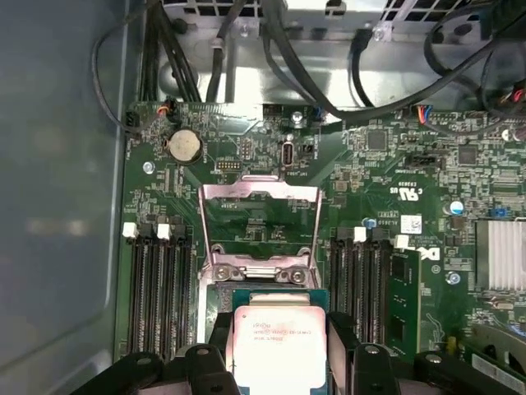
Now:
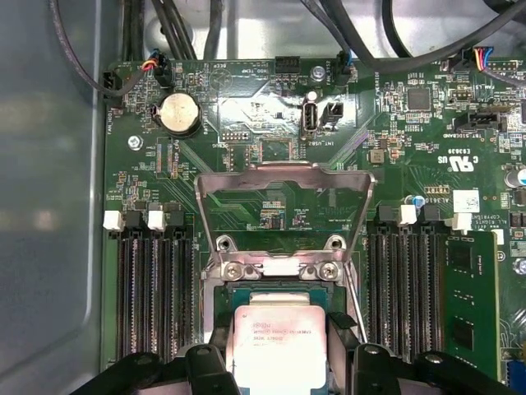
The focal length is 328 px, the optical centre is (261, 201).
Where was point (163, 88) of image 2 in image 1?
[172, 124]
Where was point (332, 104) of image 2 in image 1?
[305, 145]
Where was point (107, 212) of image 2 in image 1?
[125, 223]
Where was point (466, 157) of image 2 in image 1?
[412, 189]
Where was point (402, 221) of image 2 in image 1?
[355, 239]
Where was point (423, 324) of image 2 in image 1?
[371, 322]
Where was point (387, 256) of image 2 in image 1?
[345, 266]
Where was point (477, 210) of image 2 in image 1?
[420, 232]
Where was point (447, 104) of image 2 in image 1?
[399, 146]
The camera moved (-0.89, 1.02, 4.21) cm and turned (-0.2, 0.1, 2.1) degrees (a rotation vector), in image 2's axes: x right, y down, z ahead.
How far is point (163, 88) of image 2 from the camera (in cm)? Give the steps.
Same point in image 1: (172, 124)
Lens distortion: small
Corrected for the turn = (172, 124) rotated by (0.2, -0.1, -2.1) degrees = (169, 126)
Shift in y = 126 - 88 = 38 px
Pixels from centre = 126 - 201 = -75 px
Depth = (focal length × move down - pixels from centre × move ahead) / shift = (328 × 1.02 - (-75) × 4.21) / 38 = (334.56 - (-315.75)) / 38 = 650.31 / 38 = 17.1 cm
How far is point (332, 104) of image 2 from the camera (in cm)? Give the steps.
Same point in image 1: (305, 145)
Lens distortion: small
Corrected for the turn = (305, 145) rotated by (0.2, -0.1, -2.1) degrees = (302, 142)
Shift in y = 142 - 104 = 38 px
Pixels from centre = 142 - 201 = -59 px
Depth = (focal length × move down - pixels from centre × move ahead) / shift = (328 × 1.02 - (-59) × 4.21) / 38 = (334.56 - (-248.39)) / 38 = 582.95 / 38 = 15.3 cm
